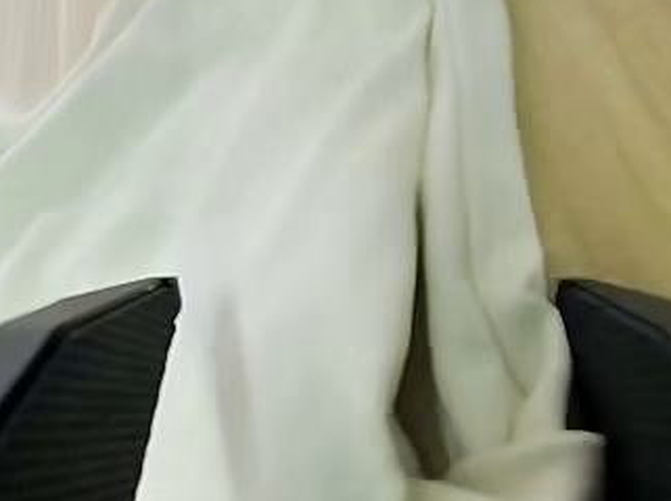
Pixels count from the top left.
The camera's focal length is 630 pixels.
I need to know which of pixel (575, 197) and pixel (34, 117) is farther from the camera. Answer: pixel (34, 117)
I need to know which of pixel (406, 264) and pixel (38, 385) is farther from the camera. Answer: pixel (406, 264)
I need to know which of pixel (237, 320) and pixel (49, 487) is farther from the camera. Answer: pixel (237, 320)
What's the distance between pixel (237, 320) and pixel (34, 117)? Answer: around 12.5 cm
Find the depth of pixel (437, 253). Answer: around 10.0 cm
